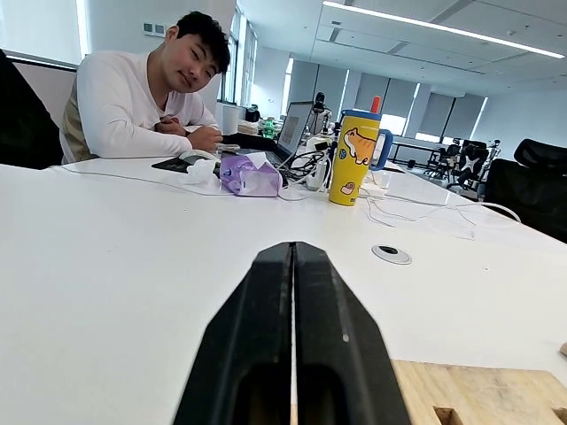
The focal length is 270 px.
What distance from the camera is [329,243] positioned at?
41.5 cm

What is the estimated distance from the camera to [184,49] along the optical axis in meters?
0.875

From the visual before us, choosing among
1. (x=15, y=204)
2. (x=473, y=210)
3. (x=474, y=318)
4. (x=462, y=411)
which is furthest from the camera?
(x=473, y=210)

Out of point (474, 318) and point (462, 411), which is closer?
point (462, 411)

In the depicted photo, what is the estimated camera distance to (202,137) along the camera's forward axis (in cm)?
94.5

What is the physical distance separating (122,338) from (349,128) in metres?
0.558

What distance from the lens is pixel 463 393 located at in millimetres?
169

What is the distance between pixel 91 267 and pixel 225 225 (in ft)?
0.600

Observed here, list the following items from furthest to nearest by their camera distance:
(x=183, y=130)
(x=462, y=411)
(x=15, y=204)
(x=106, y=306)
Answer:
(x=183, y=130)
(x=15, y=204)
(x=106, y=306)
(x=462, y=411)

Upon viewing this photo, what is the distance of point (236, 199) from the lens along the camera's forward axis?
548 millimetres

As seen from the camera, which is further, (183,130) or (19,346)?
(183,130)

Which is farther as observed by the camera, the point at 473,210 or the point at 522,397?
the point at 473,210

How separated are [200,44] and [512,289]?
104.7cm

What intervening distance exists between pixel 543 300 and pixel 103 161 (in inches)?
34.48

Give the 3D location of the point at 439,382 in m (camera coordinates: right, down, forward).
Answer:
(0.097, 0.097, 0.173)

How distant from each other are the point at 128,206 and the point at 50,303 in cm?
23.4

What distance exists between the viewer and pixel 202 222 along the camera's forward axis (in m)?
0.408

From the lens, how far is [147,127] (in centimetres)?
91.4

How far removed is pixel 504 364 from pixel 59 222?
498 millimetres

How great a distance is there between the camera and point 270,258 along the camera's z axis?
0.273ft

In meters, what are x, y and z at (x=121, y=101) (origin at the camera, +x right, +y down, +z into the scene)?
(-0.472, -0.368, 0.758)

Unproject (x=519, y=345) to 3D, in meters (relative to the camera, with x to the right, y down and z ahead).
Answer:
(0.222, 0.110, 0.259)

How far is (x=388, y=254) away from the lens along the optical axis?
1.319 feet
